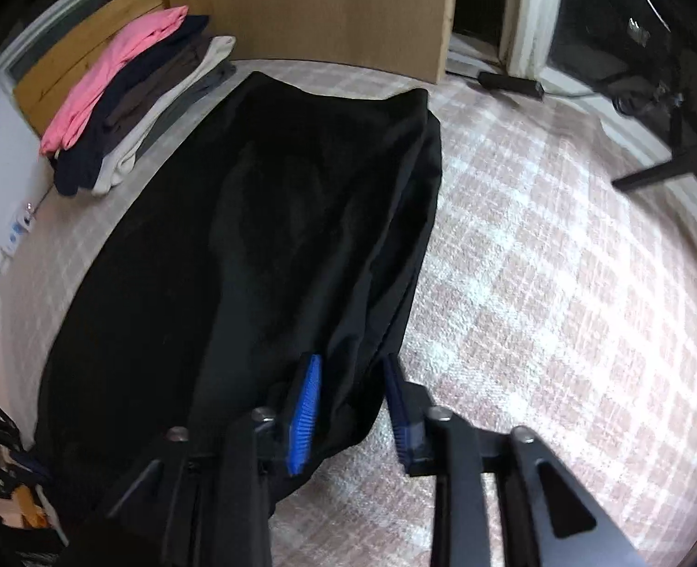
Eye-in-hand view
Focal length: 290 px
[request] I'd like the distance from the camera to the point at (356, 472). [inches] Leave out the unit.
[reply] 4.2
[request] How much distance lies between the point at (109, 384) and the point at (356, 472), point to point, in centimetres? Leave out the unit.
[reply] 16.2
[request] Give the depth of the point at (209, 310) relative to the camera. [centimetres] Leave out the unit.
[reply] 13.6
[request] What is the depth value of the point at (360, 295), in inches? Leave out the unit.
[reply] 5.2
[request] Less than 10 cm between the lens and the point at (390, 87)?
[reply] No
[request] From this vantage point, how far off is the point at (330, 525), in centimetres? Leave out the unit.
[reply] 9.6
